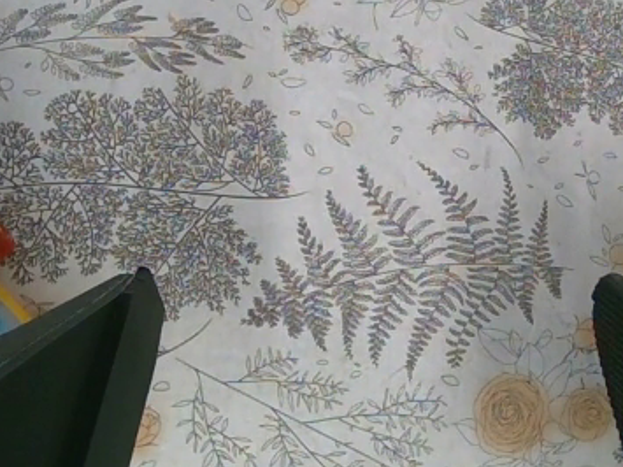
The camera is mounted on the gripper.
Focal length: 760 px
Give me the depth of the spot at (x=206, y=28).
About 34.3 centimetres.
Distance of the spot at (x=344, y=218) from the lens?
Maybe 35.2 centimetres.
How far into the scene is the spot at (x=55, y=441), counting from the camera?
10.8 centimetres from the camera.
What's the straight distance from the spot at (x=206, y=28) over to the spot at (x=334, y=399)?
Approximately 17.9 centimetres.
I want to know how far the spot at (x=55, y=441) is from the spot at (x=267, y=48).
About 26.5 centimetres apart.
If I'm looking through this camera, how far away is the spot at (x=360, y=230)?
I'd estimate 35.4 centimetres.
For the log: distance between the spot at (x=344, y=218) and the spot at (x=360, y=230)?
I get 0.9 centimetres.
